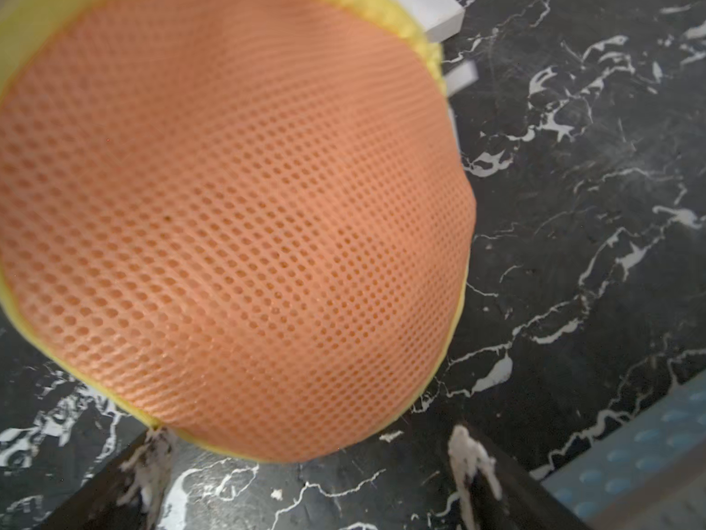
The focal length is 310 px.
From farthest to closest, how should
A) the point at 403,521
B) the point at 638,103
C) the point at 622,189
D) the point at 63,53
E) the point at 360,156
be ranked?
the point at 638,103
the point at 622,189
the point at 403,521
the point at 360,156
the point at 63,53

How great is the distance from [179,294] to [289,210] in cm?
3.9

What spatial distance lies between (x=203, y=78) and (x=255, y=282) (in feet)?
0.178

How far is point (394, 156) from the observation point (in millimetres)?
115

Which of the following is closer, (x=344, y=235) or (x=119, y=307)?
(x=119, y=307)

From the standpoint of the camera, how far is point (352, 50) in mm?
111

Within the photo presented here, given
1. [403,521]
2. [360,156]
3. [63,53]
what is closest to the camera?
[63,53]

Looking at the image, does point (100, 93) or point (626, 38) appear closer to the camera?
point (100, 93)

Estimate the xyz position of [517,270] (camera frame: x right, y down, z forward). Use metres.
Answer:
(0.097, 0.003, 0.199)

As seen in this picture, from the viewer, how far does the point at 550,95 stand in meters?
0.240

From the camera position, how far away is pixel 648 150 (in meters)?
0.224

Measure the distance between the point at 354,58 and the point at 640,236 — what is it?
0.652 feet

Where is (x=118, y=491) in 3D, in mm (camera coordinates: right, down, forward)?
(-54, 49, 63)

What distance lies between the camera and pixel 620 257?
0.201 m

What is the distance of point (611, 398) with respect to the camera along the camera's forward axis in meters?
0.175

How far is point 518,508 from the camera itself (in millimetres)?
70

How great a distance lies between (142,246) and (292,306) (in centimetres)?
4.4

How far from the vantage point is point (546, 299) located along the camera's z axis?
7.60 inches

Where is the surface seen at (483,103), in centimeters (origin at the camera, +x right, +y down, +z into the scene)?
(9.3, -11.0, 23.9)

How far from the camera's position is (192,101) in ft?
0.255

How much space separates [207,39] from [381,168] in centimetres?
6.4

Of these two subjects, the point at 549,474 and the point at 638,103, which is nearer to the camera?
the point at 549,474

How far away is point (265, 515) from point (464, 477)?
12.1 cm
